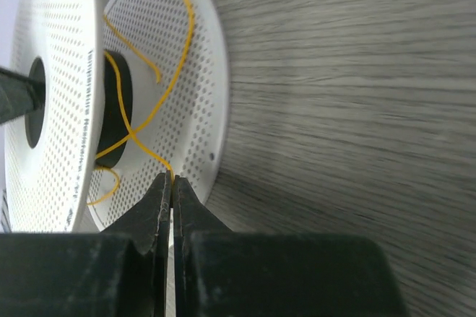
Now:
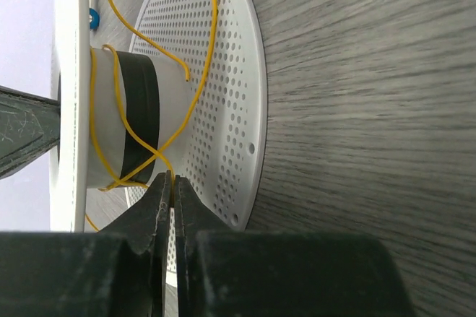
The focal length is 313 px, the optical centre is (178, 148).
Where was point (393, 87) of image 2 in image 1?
[304, 141]
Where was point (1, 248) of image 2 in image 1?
on the gripper
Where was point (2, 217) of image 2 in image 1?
out of view
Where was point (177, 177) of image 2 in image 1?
on the gripper
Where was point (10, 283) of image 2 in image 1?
on the gripper
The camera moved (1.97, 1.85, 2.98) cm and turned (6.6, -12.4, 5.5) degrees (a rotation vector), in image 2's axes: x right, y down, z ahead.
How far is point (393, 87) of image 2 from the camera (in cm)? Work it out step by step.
Same point in image 1: (304, 141)
Lens distortion: small
With the camera's turn undone = (304, 141) rotated by (-6.6, 12.4, -5.5) degrees = (392, 161)
Parallax in y = 161 - 87 = 74 px
Pixels from centre = 161 - 148 = 13 px
Depth = (focal length * move down - pixels from centre * move ahead) / parallax = (313 * 1.85 - 13 * 2.98) / 74 = (579.05 - 38.74) / 74 = 540.31 / 74 = 7.3 cm
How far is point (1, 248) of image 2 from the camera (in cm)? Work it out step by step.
Same point in image 1: it moves with the camera, so can't triangulate
Depth by eye ~ 3.3 cm
